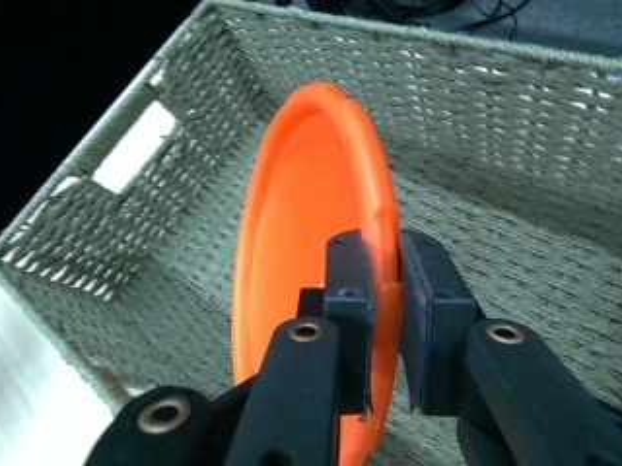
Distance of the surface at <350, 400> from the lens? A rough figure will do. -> ~7 cm
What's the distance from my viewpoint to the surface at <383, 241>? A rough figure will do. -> ~9 cm
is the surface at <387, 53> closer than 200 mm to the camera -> no
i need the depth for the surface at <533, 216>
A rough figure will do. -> ~28 cm
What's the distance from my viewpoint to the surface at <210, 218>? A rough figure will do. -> ~39 cm
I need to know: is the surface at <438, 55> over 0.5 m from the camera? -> no
